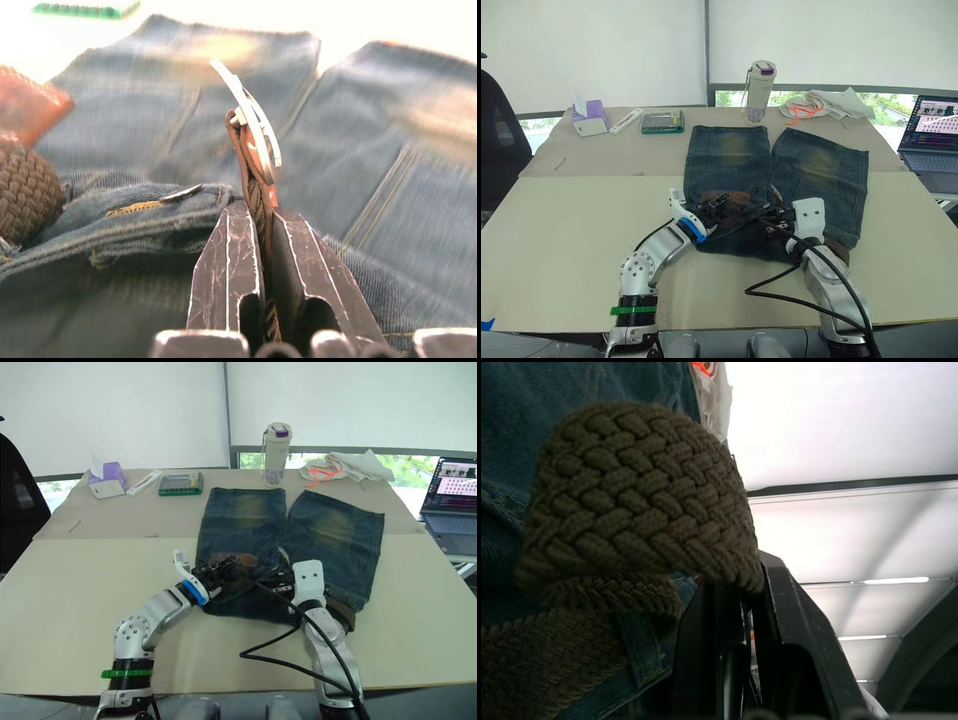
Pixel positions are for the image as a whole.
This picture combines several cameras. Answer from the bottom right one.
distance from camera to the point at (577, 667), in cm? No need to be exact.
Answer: 10 cm
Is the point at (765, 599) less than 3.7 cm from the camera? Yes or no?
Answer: no
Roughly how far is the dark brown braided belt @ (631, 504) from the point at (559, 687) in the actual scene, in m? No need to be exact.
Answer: 0.07 m
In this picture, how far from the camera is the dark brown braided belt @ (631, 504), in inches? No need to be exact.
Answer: 2 in
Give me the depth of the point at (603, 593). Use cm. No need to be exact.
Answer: 8 cm
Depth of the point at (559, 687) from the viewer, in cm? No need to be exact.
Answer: 9 cm
